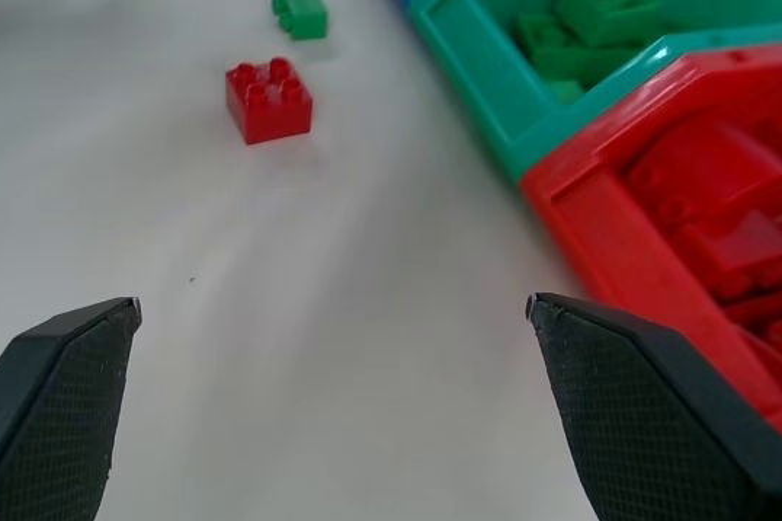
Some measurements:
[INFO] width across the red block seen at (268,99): 1.5 in
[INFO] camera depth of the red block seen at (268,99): 10.1 in
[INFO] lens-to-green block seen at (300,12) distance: 11.9 in
